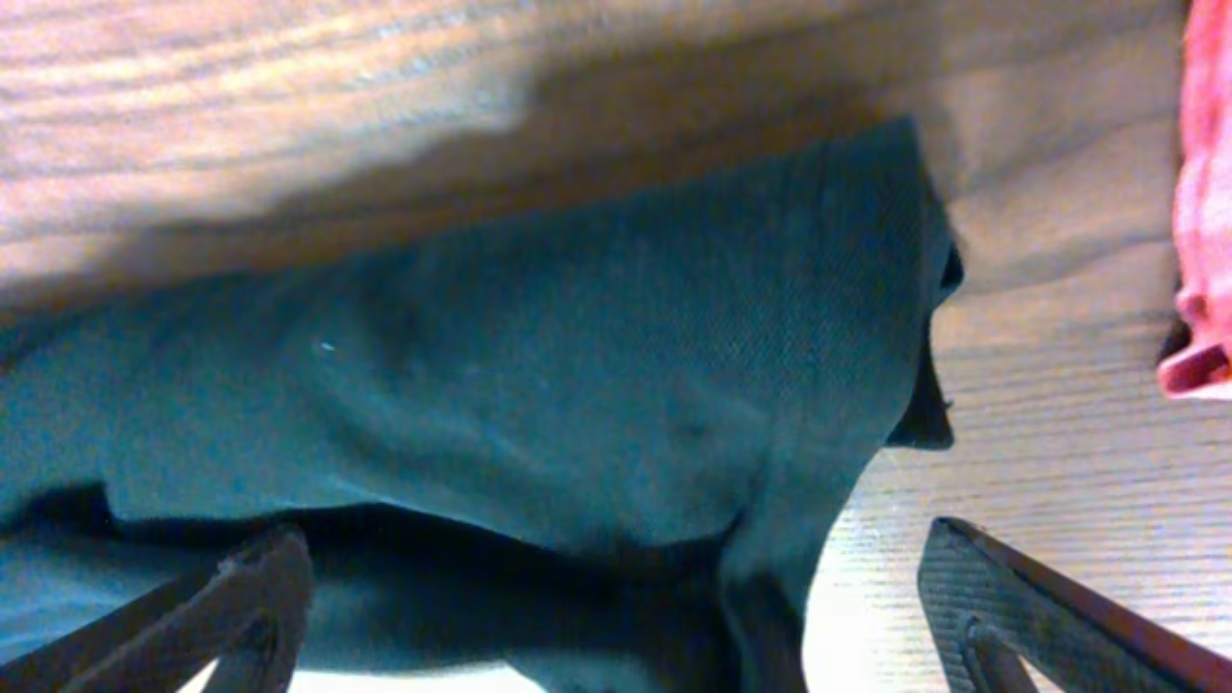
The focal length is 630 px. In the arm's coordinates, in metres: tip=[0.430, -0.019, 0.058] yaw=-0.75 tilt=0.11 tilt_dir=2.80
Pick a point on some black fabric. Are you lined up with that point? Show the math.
Black fabric: at (563, 407)
Where the gripper would land: (622, 472)
Offset right in the picture ≈ -0.011 m
Offset up in the picture ≈ 0.016 m
Picture right, in the arm's axes = (cos(yaw), sin(yaw)) = (cos(-0.75), sin(-0.75)) = (0.732, -0.682)
Picture up, in the arm's axes = (-sin(yaw), cos(yaw)) = (0.682, 0.732)
Move = offset right · picture right + offset up · picture up = -0.011 · (0.732, -0.682) + 0.016 · (0.682, 0.732) = (0.003, 0.019) m
New position = tip + move = (0.430, -0.019) + (0.003, 0.019) = (0.433, 0.000) m
Distance to move = √(0.003² + 0.019²) = 0.019 m
Lined up (within 0.02 m)? 0.019 < 0.02, so yes
